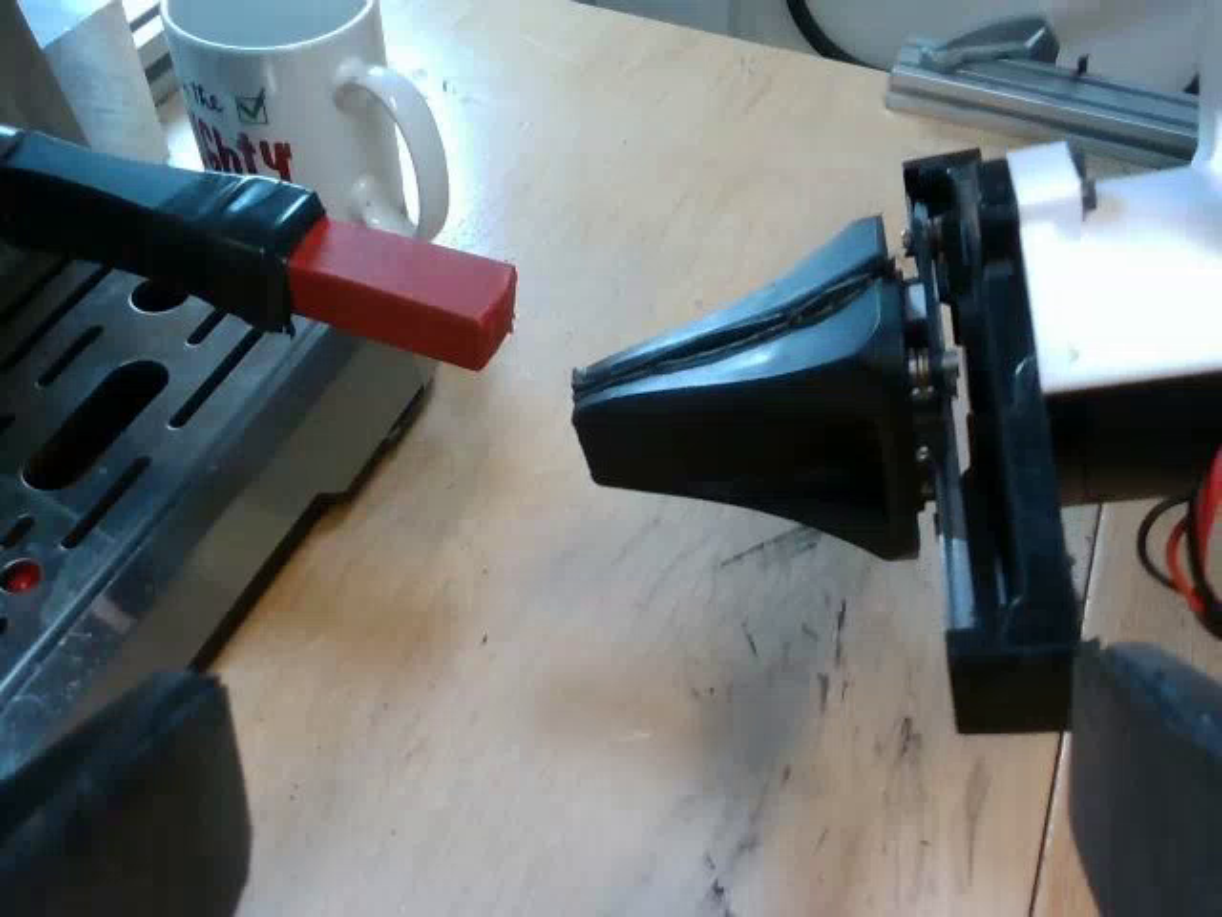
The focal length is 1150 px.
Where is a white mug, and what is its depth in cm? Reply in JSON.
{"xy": [287, 81], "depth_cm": 43.1}
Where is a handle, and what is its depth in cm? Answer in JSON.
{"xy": [379, 81], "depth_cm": 43.3}
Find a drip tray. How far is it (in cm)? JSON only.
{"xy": [176, 440], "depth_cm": 34.5}
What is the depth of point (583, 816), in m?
0.332
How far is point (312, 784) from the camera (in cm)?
33.6
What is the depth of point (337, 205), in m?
0.478
